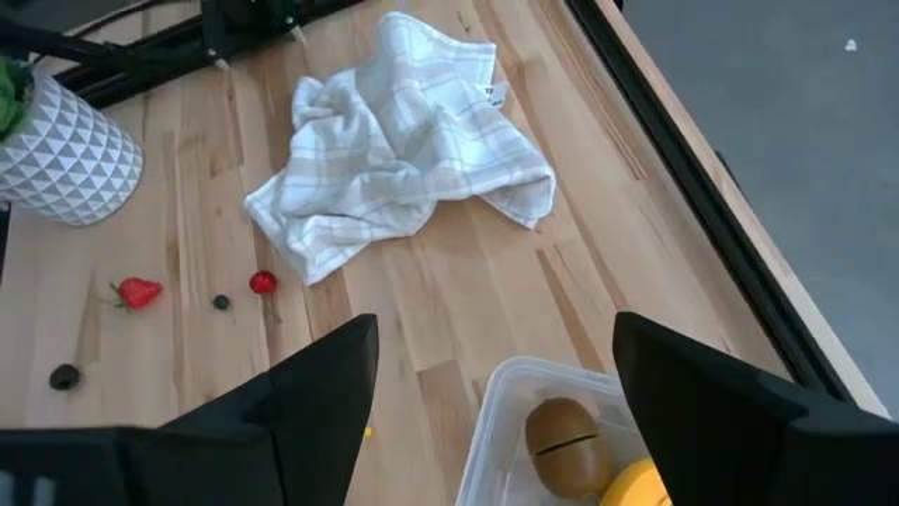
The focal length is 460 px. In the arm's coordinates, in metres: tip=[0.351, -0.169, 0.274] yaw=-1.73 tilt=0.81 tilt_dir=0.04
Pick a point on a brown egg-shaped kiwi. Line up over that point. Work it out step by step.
Brown egg-shaped kiwi: pixel (559, 422)
Spot straight below the gripper: (538, 418)
Error right in the picture ≈ 0.015 m
Error up in the picture ≈ -0.003 m
Picture right, in the arm's axes = (cos(yaw), sin(yaw)) = (cos(-1.73), sin(-1.73)) = (-0.159, -0.987)
Picture up, in the arm's axes = (-sin(yaw), cos(yaw)) = (0.987, -0.159)
Move = error right × picture right + error up × picture up = 0.015 × (-0.159, -0.987) + (-0.003) × (0.987, -0.159) = (-0.005, -0.014) m
New position = tip + move = (0.351, -0.169) + (-0.005, -0.014) = (0.346, -0.183) m
Distance to move = √((-0.005)² + (-0.014)²) = 0.015 m
Lined up before moving (within 0.02 m)? 0.015 < 0.02, so yes
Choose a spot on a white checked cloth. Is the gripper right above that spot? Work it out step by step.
White checked cloth: pixel (403, 142)
Spot straight below the gripper: (538, 418)
Error right in the picture ≈ -0.109 m
Error up in the picture ≈ 0.247 m
Picture right, in the arm's axes = (cos(yaw), sin(yaw)) = (cos(-1.73), sin(-1.73)) = (-0.159, -0.987)
Picture up, in the arm's axes = (-sin(yaw), cos(yaw)) = (0.987, -0.159)
Move = error right × picture right + error up × picture up = -0.109 × (-0.159, -0.987) + 0.247 × (0.987, -0.159) = (0.261, 0.068) m
New position = tip + move = (0.351, -0.169) + (0.261, 0.068) = (0.612, -0.101) m
Distance to move = √(0.261² + 0.068²) = 0.270 m
Lined up (within 0.02 m)? 0.270 ≥ 0.02, so no
